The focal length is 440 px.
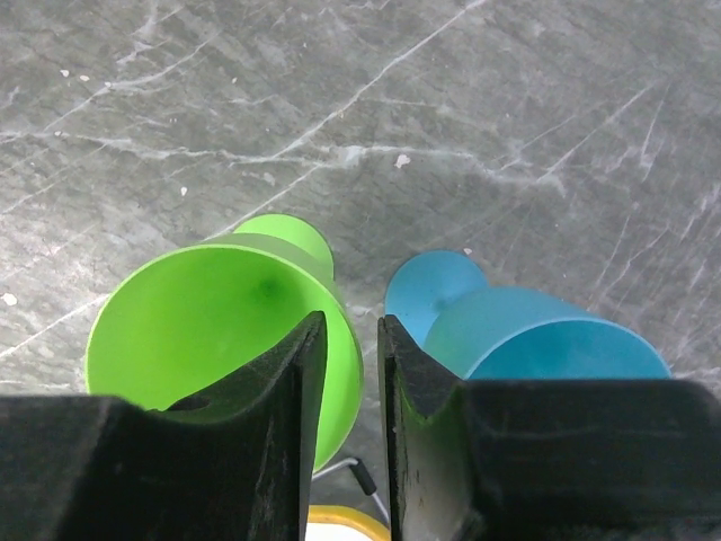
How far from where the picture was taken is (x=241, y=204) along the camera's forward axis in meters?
0.284

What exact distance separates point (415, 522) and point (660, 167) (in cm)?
33.0

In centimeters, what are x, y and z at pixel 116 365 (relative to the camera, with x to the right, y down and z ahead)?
(-8.0, 3.1, 13.9)

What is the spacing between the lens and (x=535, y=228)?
0.309 meters

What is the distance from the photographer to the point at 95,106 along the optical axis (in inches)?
10.39

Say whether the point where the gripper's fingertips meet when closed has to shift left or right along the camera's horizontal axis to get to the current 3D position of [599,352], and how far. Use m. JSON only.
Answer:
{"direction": "right", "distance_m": 0.094}

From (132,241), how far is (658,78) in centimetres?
36.6

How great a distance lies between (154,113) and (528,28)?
0.792 feet

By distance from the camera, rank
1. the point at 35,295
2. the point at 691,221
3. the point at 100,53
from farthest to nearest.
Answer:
the point at 691,221
the point at 35,295
the point at 100,53

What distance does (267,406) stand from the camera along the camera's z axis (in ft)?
0.233

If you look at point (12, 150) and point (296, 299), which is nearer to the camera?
point (296, 299)

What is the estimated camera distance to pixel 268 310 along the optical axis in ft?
0.793

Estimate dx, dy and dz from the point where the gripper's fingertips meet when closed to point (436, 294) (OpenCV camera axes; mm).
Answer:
(49, 2, 155)

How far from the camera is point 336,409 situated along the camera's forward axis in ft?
0.510

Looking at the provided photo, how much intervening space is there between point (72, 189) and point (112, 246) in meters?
0.041

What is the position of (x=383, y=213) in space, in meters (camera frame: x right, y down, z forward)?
(0.010, -0.036, 0.295)

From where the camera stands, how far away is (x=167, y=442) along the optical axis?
0.033 meters

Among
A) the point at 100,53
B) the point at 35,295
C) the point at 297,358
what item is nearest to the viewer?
the point at 297,358

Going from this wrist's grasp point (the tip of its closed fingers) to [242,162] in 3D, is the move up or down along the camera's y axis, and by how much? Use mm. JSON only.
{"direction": "up", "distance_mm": 83}

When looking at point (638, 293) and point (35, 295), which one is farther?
point (638, 293)

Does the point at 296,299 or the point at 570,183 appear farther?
the point at 570,183

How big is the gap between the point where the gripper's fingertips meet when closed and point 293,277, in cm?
8.6

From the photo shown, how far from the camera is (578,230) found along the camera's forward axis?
31.3 cm

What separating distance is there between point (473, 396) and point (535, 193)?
0.292 metres

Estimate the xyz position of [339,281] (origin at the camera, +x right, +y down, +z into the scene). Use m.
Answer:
(-0.020, 0.009, 0.301)

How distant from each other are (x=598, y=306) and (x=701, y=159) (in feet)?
0.413

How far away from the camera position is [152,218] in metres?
0.280
